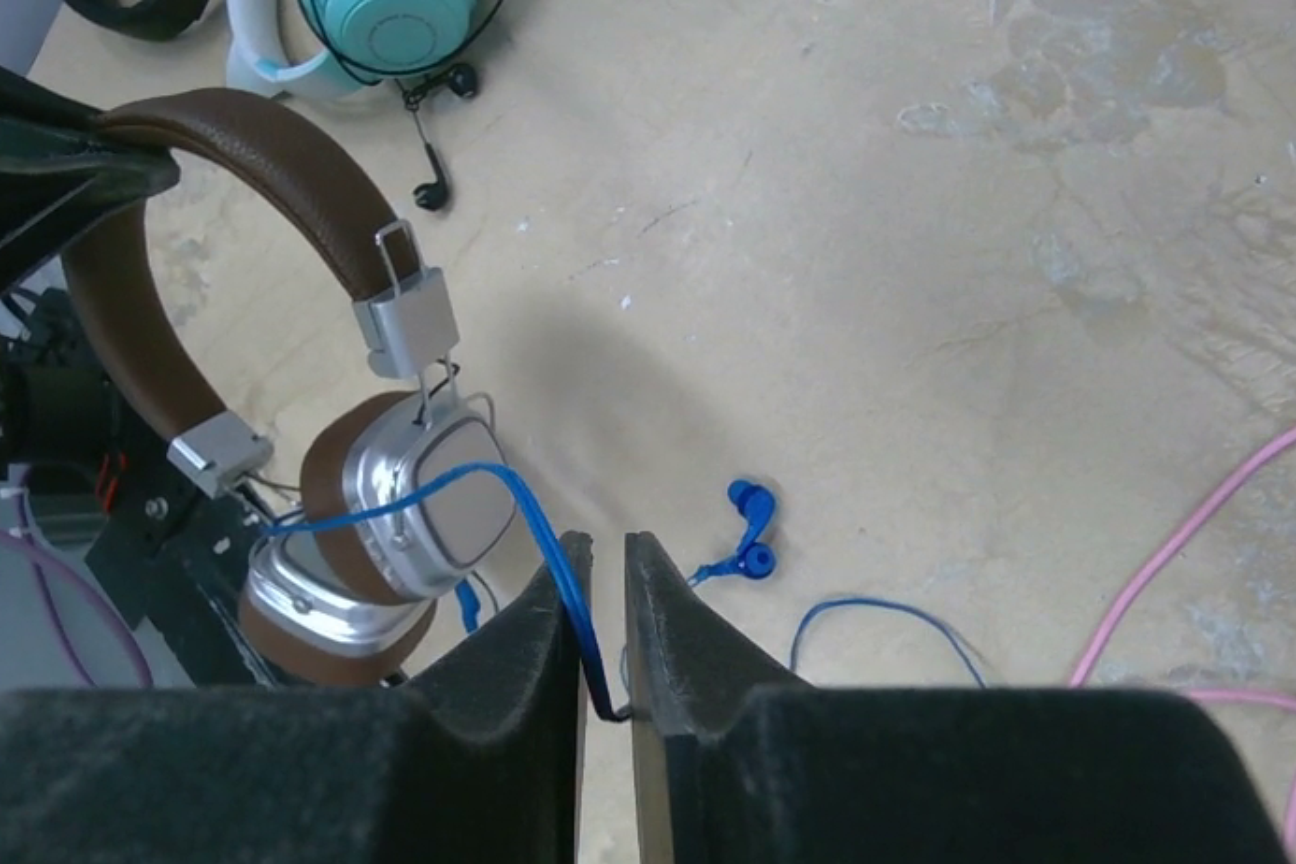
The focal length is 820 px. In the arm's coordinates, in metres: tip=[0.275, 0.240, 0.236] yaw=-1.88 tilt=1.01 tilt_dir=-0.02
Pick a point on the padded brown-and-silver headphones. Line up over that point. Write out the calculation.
Padded brown-and-silver headphones: pixel (345, 588)
Where the gripper would land: (826, 518)
Gap right in the picture ≈ -0.157 m
Gap up in the picture ≈ -0.025 m
Picture right, in the arm's axes = (cos(yaw), sin(yaw)) = (cos(-1.88), sin(-1.88)) = (-0.304, -0.953)
Picture up, in the arm's axes = (-sin(yaw), cos(yaw)) = (0.953, -0.304)
Move = gap right · picture right + gap up · picture up = -0.157 · (-0.304, -0.953) + (-0.025) · (0.953, -0.304) = (0.024, 0.157) m
Goal = tip + move = (0.275, 0.240) + (0.024, 0.157) = (0.299, 0.397) m
Length of the move = √(0.024² + 0.157²) = 0.159 m
Lined up before the move (within 0.02 m)? 0.159 ≥ 0.02, so no
